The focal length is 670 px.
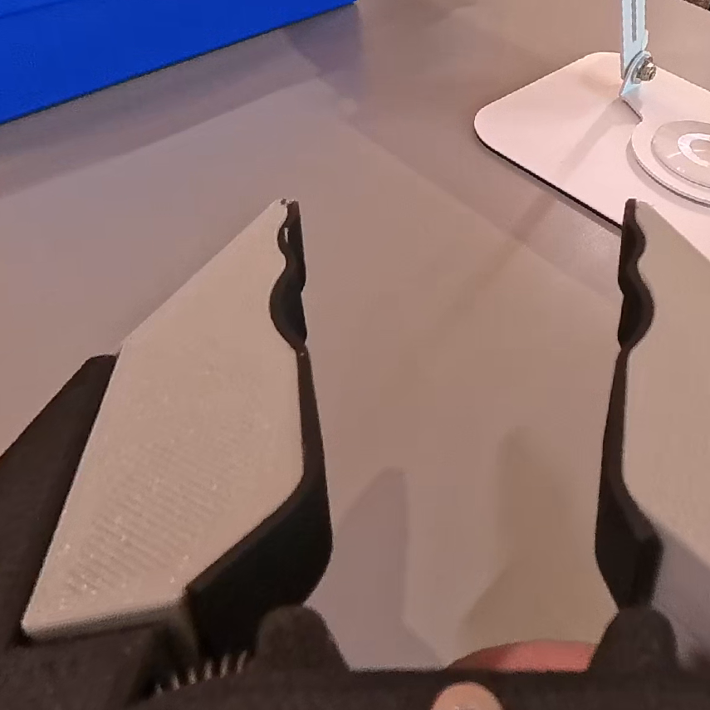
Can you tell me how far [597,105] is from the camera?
36.8 centimetres

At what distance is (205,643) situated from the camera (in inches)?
2.83

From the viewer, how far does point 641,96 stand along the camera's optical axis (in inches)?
14.50

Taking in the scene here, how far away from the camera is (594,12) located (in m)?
0.461

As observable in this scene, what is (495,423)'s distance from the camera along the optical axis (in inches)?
9.25

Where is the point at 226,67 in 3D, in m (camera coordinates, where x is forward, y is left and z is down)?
(0.378, 0.071, -0.165)

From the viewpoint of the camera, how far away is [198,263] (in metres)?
0.281

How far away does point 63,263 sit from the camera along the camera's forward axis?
0.917 feet

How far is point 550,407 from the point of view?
0.240 metres

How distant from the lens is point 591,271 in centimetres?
28.4
